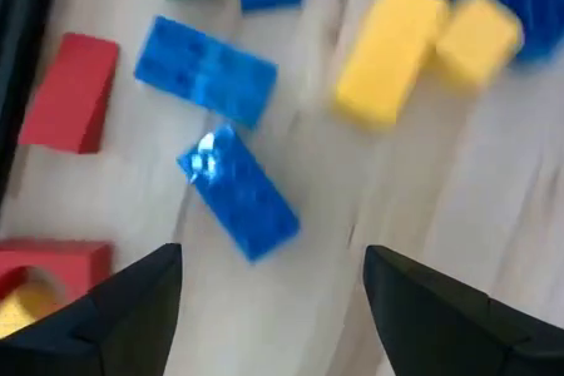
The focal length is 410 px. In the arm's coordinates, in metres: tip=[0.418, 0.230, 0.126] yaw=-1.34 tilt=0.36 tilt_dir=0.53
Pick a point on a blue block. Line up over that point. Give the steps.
Blue block: pixel (242, 196)
Where the gripper would land: (280, 229)
Gap right in the image ≈ -0.018 m
Gap up in the image ≈ 0.018 m
Image right, in the arm's axes = (cos(yaw), sin(yaw)) = (cos(-1.34), sin(-1.34)) = (0.229, -0.973)
Image up, in the arm's axes = (-sin(yaw), cos(yaw)) = (0.973, 0.229)
Move = gap right · image right + gap up · image up = -0.018 · (0.229, -0.973) + 0.018 · (0.973, 0.229) = (0.013, 0.022) m
Goal = tip + move = (0.418, 0.230) + (0.013, 0.022) = (0.431, 0.252) m
Length of the move = √(0.013² + 0.022²) = 0.026 m
Lined up before the move (within 0.02 m)? 0.026 ≥ 0.02, so no
